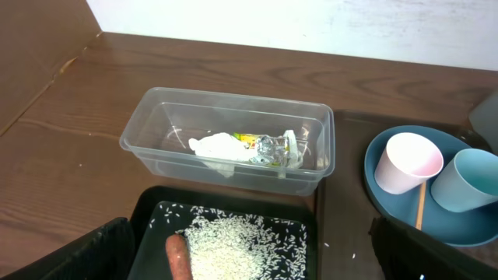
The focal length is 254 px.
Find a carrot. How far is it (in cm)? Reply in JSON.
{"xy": [178, 257], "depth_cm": 34.4}
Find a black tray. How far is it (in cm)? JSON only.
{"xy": [150, 228], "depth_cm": 39.3}
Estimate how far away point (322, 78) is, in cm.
59.0
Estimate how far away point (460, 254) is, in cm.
6.3
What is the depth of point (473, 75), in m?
0.581
